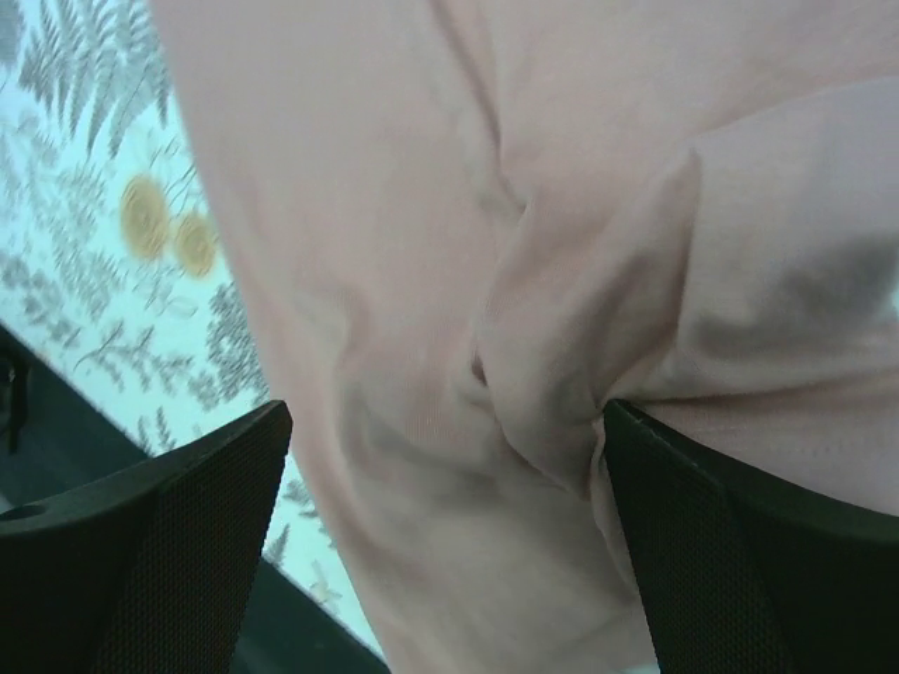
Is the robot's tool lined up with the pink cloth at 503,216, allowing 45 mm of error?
Yes.
